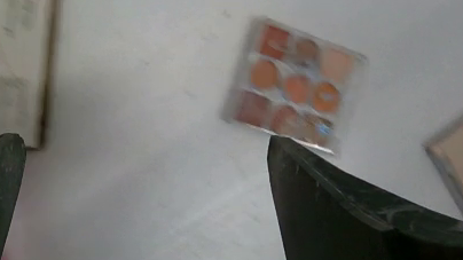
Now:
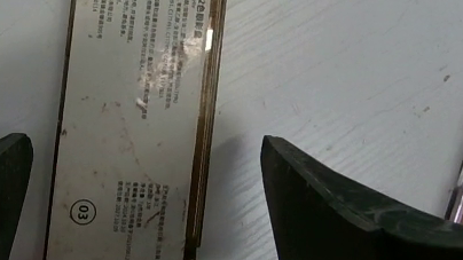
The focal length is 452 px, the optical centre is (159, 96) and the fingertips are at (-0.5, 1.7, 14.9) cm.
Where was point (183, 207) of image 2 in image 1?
[37, 94]
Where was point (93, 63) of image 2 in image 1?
out of view
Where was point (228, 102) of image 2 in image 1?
[71, 28]
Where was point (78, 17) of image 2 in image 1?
out of view
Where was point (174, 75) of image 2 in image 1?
[31, 10]
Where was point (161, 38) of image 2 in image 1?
out of view
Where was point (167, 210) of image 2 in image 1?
[27, 95]
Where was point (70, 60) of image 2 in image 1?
out of view
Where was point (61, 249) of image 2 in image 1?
out of view
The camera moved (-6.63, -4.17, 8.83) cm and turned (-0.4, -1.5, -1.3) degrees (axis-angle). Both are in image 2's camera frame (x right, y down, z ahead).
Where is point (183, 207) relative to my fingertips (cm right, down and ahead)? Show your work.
In image 1: (37, 94)
Lens distortion: small
Without the rotation = (37, 94) rotated by (0.4, 1.5, 1.3) degrees = (50, 88)
Disparity in x = 50 - 183 = -133 px
Pixels from centre = 50 - 159 = -109 px
Depth = (focal length * move right - pixels from centre * move ahead) / disparity = (452 * (-6.63) - (-109) * 8.83) / (-133) = (-2996.76 - (-962.47)) / (-133) = -2034.29 / (-133) = 15.3 cm
Right of the camera = (x - centre x) * depth / focal length = (183 - 159) * 15.3 / 452 = 0.8 cm
Down from the camera = (y - centre y) * depth / focal length = (207 - 96) * 15.3 / 452 = 3.8 cm
Offset = (right, down, depth) - fingertips = (0.8, 3.8, 15.3) - (-0.5, 1.7, 14.9) = (1.3, 2.1, 0.4) cm
Would closing now pinch that exact spot? maybe
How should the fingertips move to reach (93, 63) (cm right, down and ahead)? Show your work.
In image 1: out of view, so can't triangulate
Depth ~ 14.7 cm
Right of the camera = (x - centre x) * depth / focal length = (93 - 159) * 14.7 / 452 = -2.1 cm
Down from the camera = (y - centre y) * depth / focal length = (63 - 96) * 14.7 / 452 = -1.1 cm
Offset = (right, down, depth) - fingertips = (-2.1, -1.1, 14.7) - (-0.5, 1.7, 14.9) = (-1.6, -2.8, -0.2) cm
Would closing now pinch that exact spot? no
